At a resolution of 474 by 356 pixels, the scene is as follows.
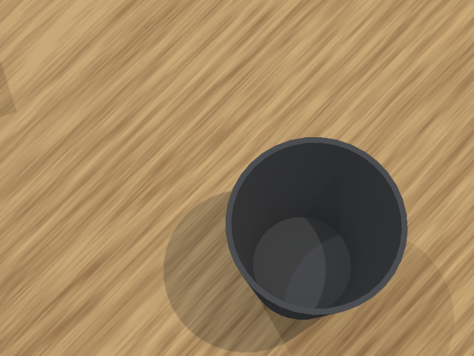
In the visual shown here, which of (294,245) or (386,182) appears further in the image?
(294,245)

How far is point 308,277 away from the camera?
63.4 centimetres

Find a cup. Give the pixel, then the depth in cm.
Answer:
(315,227), 64.3 cm

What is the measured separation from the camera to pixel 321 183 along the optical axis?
23.48 inches

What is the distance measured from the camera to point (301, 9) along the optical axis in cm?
68.6

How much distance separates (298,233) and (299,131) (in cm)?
6.5

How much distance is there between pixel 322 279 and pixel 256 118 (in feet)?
0.353

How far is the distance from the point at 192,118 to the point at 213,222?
67 mm

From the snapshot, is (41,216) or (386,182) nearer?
(386,182)

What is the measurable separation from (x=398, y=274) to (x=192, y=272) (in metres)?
0.121

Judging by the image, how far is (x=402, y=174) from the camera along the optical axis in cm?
65.7

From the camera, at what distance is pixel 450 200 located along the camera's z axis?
0.653 metres

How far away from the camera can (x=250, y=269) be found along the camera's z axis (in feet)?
2.013

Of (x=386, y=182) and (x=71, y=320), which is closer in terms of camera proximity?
(x=386, y=182)

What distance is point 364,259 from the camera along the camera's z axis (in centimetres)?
60.6

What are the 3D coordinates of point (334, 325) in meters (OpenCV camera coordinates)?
(0.057, 0.086, 0.631)

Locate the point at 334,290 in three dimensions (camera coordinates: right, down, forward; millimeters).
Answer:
(57, 65, 632)

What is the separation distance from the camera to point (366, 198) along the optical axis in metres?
0.579
